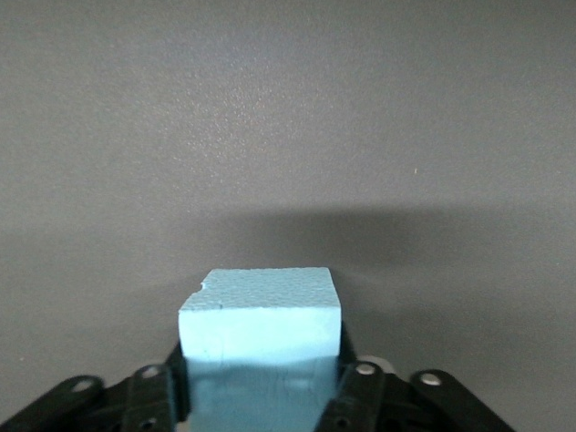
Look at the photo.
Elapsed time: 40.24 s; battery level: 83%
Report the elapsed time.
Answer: 40.24 s
Which one is closer to the lens, pixel column 337, row 343 or pixel column 427, row 264, in this image? Tell me briefly.
Answer: Closer: pixel column 337, row 343
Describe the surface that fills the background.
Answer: It is a plain, smooth grey surface with a soft shadow across it.
how far away is pixel column 285, row 409 from the camera in this shot
Tell me briefly.
Answer: It's roughly 12.7 cm from the lens.
What's the camera's distance to the plain sky-blue block at column 261, row 318? Tell me briefly.
Answer: It's about 12.2 cm away.
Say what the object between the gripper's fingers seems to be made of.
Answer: It seems to be made of foam.
Tell me the distance from the camera to pixel column 389, row 168. Tell me briefly.
Answer: About 16.9 cm.
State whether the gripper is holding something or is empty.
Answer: The gripper is holding a light blue block between its fingers.
